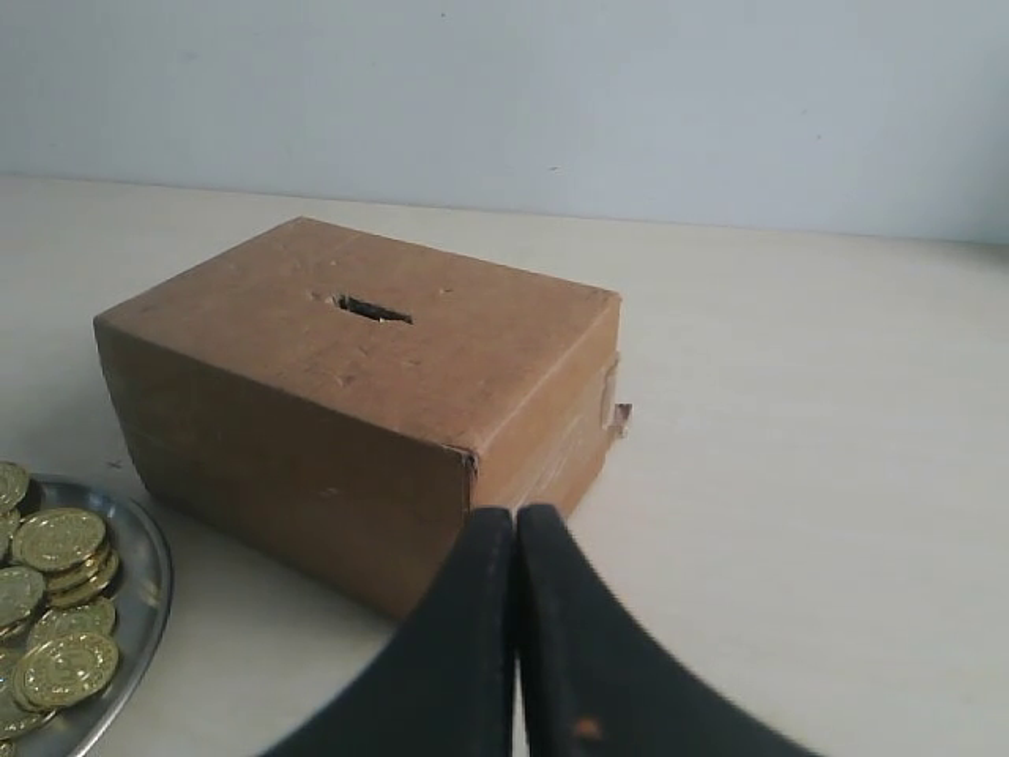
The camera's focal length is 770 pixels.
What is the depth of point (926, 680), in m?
0.302
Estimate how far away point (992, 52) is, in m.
0.561
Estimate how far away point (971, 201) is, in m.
0.620
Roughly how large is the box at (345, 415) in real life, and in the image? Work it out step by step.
Physical size ≈ 23.2 cm
Edge pixels: (102, 357), (594, 475)
Size in the image = √((594 − 102)² + (475 − 357)²) = 506 px
